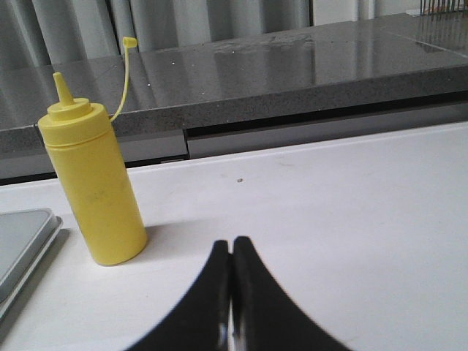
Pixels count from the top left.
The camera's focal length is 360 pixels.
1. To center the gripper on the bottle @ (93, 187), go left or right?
left
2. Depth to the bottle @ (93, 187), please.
33.4 cm
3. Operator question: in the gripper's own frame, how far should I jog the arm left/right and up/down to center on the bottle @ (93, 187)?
left 13.2 cm; down 6.4 cm
